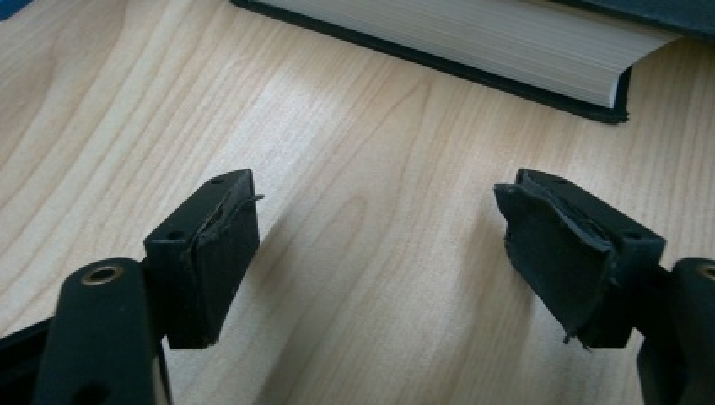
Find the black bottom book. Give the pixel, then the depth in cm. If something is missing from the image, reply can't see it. (473,44), 11.4 cm
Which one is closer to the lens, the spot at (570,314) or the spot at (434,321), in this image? The spot at (570,314)
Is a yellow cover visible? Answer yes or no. No
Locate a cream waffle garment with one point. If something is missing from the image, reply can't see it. can't see it
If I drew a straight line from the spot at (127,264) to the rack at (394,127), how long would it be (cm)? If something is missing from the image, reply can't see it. can't see it
